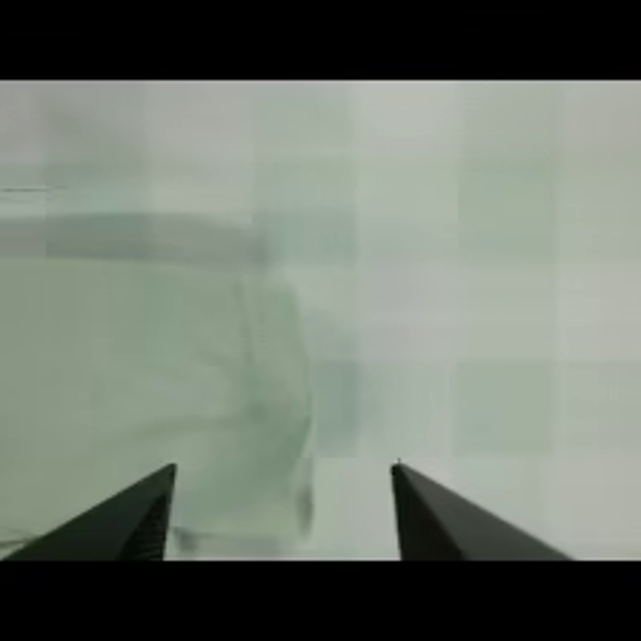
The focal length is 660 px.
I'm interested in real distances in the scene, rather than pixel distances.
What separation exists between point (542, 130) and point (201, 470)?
20.2 centimetres

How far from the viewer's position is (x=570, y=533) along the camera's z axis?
0.291m

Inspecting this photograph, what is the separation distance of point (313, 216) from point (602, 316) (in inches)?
5.05

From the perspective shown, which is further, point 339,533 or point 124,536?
point 339,533

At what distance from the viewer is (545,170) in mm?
273

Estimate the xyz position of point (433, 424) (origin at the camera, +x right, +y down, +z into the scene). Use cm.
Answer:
(6.6, 2.9, 28.0)

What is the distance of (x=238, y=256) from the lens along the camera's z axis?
0.895ft

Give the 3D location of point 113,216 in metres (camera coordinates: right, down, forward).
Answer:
(-0.068, -0.058, 0.269)

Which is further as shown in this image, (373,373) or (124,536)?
(373,373)

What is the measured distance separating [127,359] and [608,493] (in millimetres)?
216

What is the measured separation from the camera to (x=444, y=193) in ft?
0.892

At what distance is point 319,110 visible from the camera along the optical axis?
269 millimetres

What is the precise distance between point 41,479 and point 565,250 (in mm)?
240

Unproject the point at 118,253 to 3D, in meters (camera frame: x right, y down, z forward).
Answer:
(-0.066, -0.043, 0.271)

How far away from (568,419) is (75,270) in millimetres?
217

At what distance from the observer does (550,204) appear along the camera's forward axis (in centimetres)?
27.4

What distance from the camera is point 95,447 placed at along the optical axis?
278mm

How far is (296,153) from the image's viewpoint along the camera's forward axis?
0.881 feet

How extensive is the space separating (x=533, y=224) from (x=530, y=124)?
0.136ft

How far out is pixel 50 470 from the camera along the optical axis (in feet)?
0.912

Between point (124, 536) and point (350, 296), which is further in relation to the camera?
point (350, 296)
